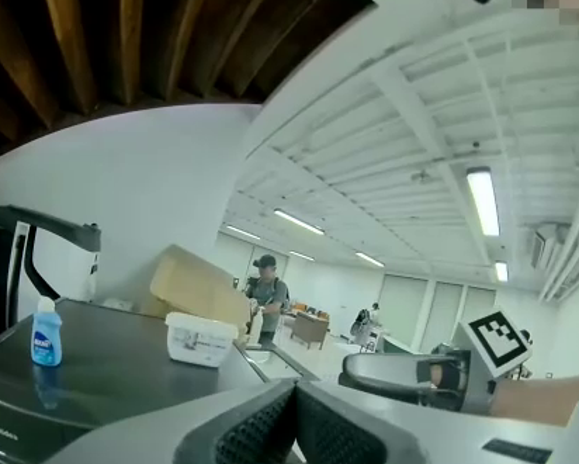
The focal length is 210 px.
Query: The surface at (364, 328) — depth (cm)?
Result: ~481.4 cm.
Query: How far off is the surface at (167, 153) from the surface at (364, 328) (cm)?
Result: ~530.5 cm.
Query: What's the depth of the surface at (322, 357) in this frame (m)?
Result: ~3.900 m.
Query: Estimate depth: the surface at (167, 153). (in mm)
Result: ~1464 mm.
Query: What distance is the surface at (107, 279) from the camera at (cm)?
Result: ~118.5 cm.
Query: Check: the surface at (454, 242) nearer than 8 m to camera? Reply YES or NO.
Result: YES.
